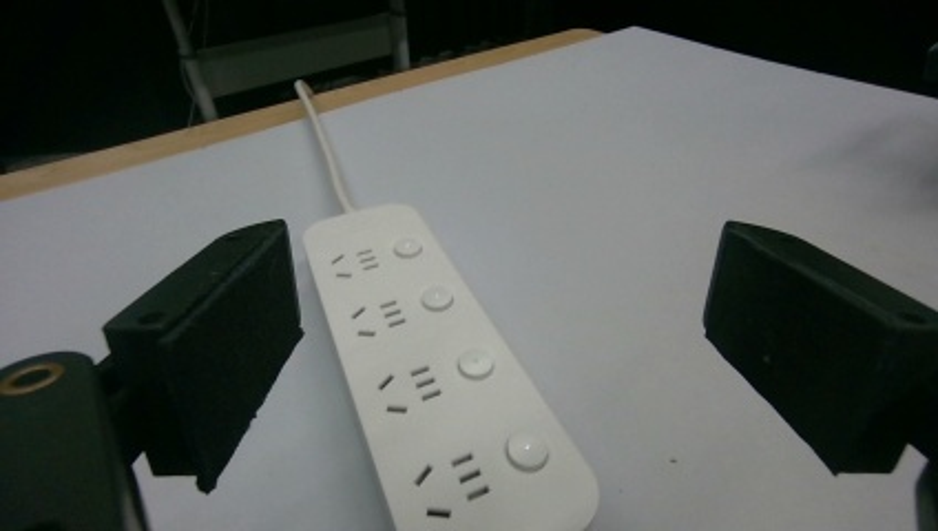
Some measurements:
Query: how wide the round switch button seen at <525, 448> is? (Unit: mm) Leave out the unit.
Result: 14
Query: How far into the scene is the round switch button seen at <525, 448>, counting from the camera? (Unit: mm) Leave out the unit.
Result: 168
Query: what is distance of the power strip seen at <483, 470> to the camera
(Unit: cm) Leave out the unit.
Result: 16.5
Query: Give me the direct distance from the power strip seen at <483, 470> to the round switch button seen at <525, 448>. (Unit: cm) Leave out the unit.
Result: 1.7
